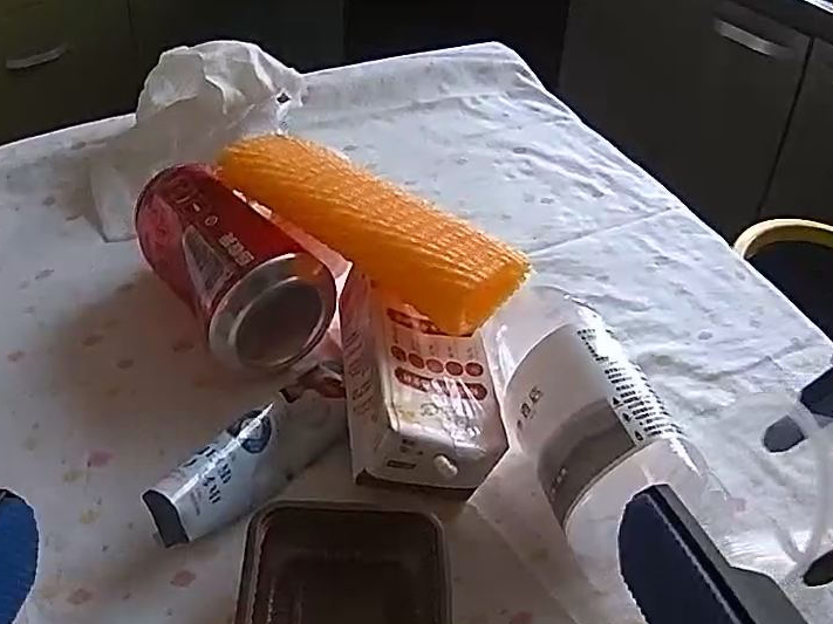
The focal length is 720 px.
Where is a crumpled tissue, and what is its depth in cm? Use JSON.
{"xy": [210, 94], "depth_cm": 43.5}
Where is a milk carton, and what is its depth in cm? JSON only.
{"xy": [421, 398], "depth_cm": 27.0}
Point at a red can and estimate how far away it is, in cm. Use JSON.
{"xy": [239, 269], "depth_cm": 29.4}
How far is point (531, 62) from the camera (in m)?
1.121
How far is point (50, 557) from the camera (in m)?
0.258
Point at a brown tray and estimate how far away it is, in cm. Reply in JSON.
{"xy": [345, 603], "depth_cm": 24.7}
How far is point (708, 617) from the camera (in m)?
0.080
